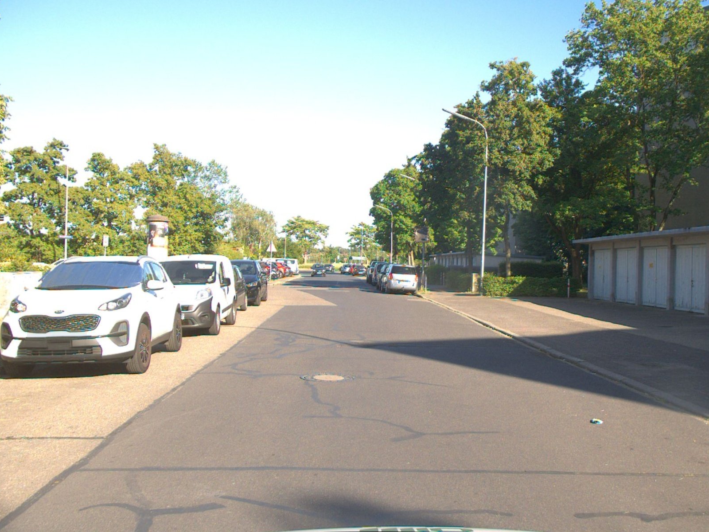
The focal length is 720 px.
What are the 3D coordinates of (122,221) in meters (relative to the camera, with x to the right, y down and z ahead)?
(-17.23, -3.14, 53.88)

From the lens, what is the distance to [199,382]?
9.53m

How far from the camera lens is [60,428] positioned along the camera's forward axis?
267 inches

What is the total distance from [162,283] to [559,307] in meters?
19.6

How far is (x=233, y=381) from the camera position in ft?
31.0

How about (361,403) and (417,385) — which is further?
(417,385)

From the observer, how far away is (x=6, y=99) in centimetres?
2705

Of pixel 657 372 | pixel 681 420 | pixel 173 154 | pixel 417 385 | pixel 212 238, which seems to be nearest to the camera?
pixel 681 420

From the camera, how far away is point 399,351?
1305cm

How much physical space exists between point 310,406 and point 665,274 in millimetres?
22871

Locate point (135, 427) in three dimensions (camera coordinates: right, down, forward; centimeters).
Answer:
(-204, 143, 675)

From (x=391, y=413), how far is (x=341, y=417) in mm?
556

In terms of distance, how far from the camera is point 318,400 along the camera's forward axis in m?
8.13

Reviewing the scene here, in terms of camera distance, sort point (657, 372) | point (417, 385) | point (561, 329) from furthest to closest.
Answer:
1. point (561, 329)
2. point (657, 372)
3. point (417, 385)

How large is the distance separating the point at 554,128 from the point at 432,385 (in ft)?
107

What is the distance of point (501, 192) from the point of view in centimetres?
3853

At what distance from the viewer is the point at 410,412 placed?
7.60m

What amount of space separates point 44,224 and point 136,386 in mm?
45247

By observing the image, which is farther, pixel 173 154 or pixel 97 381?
pixel 173 154

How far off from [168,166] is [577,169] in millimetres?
32653

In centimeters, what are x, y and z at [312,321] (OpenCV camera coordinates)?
(-114, 142, 1931)

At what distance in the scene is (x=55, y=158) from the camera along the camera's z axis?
51352 mm
